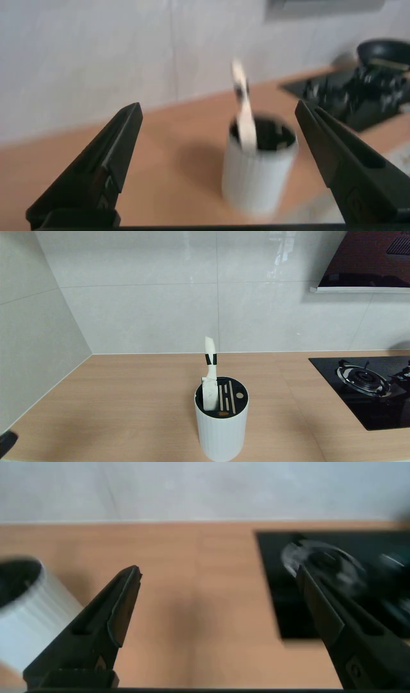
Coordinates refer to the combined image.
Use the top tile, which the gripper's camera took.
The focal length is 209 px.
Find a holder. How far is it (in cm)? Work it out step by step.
Position in the image: (259, 170)
Endpoints: (224, 159), (289, 170)
Size in pixels = sqrt((289 - 224)^2 + (170 - 159)^2) = 66 px
True size ≈ 13.5 cm
Distance = focal length * true size / size in pixels = 209 * 13.5 / 66 = 42.8 cm
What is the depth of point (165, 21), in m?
0.72
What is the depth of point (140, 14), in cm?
66.9
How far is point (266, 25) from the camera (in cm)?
83.0
